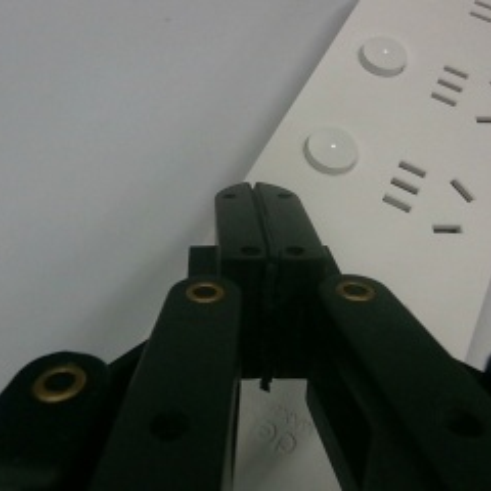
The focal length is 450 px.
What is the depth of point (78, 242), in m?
0.143
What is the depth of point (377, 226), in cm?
11.5
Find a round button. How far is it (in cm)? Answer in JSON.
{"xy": [383, 54], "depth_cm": 13.8}
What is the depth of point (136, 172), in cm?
15.5
